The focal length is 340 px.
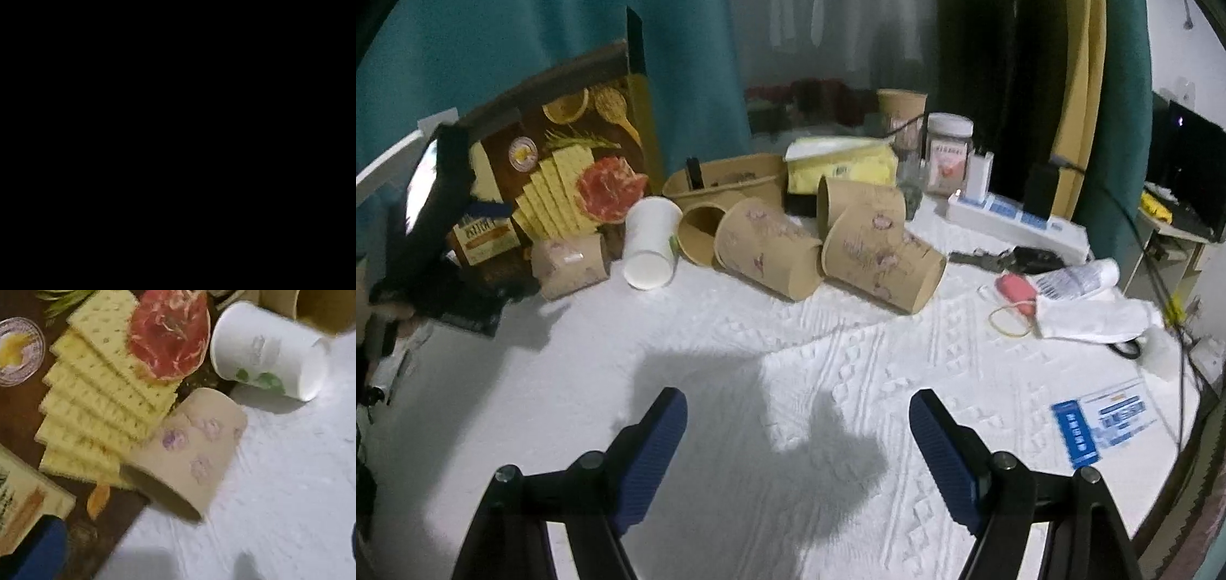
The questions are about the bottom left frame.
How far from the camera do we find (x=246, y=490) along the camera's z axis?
259mm

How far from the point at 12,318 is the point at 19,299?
1.3cm

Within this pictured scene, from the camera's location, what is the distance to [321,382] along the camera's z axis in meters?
0.267

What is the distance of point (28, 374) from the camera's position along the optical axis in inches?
8.29

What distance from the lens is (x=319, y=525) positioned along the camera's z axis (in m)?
0.210

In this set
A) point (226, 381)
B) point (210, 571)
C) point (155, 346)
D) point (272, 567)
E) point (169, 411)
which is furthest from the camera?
point (226, 381)

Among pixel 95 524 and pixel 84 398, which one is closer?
pixel 84 398

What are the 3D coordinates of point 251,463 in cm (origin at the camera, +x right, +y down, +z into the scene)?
(5.9, 2.3, 27.0)

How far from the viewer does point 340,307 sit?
0.280m

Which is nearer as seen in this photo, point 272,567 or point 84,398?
point 272,567

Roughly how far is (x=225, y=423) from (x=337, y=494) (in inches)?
3.93

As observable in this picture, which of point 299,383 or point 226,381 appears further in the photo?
point 226,381

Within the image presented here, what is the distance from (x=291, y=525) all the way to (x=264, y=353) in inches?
5.19

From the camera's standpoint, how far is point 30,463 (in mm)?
229

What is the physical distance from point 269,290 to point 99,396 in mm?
194

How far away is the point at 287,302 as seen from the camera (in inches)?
10.72

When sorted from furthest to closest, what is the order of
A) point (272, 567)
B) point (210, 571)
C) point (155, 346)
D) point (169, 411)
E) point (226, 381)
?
point (226, 381), point (169, 411), point (155, 346), point (210, 571), point (272, 567)

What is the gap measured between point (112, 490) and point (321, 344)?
209mm

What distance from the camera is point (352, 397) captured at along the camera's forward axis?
248 mm

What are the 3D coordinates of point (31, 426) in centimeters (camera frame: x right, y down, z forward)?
(-10.2, -0.5, 22.3)

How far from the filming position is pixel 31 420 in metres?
0.221

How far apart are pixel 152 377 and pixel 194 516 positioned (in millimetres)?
117

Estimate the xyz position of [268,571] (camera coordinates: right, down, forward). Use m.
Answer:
(0.059, 0.093, 0.213)
